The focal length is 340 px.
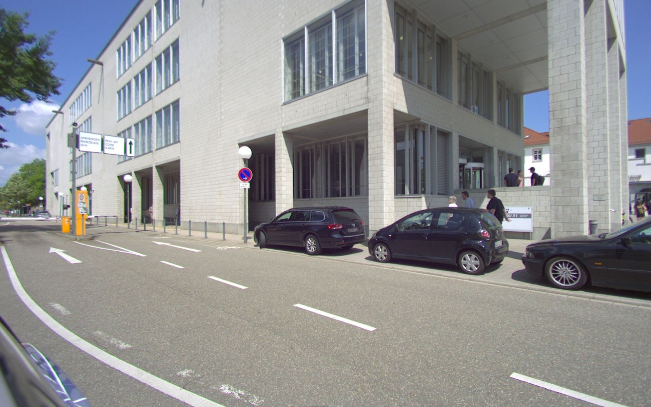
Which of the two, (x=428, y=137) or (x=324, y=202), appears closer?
(x=428, y=137)

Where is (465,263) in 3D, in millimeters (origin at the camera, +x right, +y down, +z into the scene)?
(3202, 1304, 7472)

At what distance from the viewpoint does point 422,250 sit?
26.6ft

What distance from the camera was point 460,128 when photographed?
15.9m

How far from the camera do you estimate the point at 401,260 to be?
30.8 ft

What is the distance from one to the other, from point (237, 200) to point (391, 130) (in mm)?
9629

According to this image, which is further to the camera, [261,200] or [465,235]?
[261,200]

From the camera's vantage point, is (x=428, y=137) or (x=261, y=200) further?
(x=261, y=200)

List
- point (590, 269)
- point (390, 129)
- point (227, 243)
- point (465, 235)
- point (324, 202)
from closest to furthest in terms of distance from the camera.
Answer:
point (590, 269) → point (465, 235) → point (390, 129) → point (227, 243) → point (324, 202)

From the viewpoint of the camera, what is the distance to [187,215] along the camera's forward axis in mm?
22426

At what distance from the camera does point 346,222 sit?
33.8ft

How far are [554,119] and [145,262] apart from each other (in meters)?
11.3

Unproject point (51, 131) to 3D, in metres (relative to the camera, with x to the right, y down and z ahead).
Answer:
(-54.73, -14.00, 68.85)

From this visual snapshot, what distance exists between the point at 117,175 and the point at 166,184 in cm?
603

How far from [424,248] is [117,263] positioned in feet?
26.8

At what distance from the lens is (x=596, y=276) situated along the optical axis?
5.80m

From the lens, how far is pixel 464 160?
1663 centimetres

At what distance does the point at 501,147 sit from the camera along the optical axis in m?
20.0

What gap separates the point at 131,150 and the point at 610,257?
21.8m

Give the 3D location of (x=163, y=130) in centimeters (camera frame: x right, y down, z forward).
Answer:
(-1198, -535, 2577)

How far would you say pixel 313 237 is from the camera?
10.6 metres

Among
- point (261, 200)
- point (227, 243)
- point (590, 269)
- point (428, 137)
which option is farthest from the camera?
point (261, 200)

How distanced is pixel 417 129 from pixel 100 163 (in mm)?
39021
